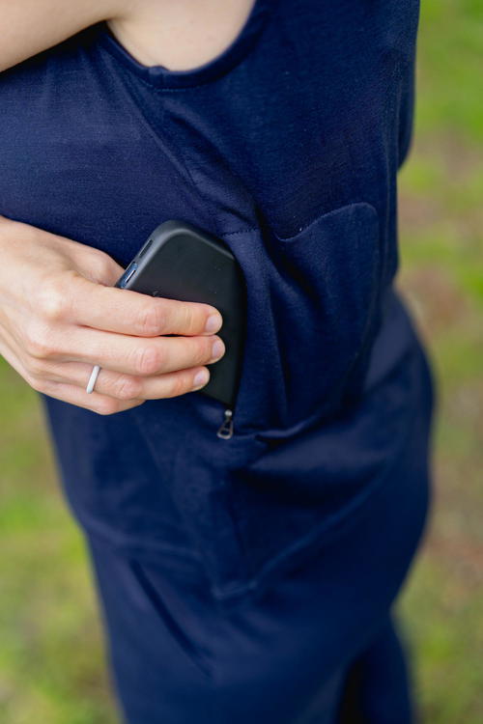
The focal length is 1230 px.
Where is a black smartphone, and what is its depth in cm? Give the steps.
Pixel: (197, 281)
Edge pixels: (160, 225), (234, 403)
Size in the image = √((234 − 160)² + (403 − 225)²) = 193 px
Physical size ≈ 10.5 cm
Depth = focal length × physical size ÷ size in the image = 1230 × 10.5 ÷ 193 = 66.9 cm
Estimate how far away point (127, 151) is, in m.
0.637
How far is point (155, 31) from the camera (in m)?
0.598
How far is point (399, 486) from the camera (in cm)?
86.9
